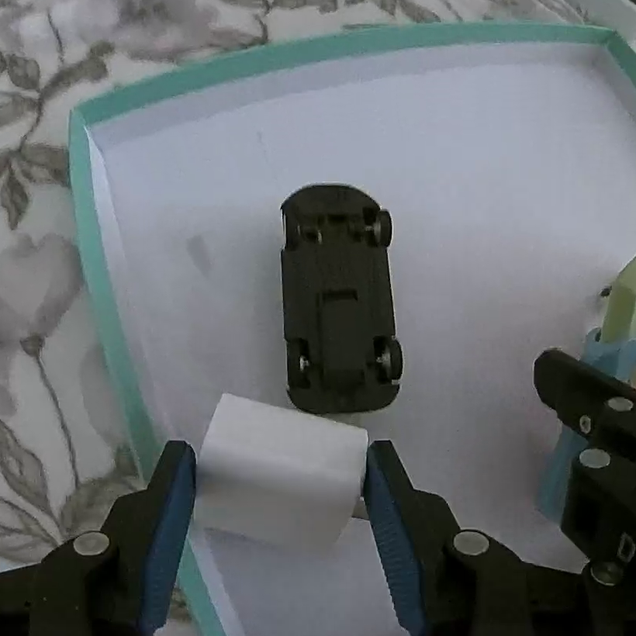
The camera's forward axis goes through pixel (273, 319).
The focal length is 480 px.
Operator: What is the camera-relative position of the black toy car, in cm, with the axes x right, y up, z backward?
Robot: (1.9, 1.0, -14.0)
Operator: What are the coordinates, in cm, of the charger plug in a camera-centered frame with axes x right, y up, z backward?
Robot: (0.2, -3.3, -10.5)
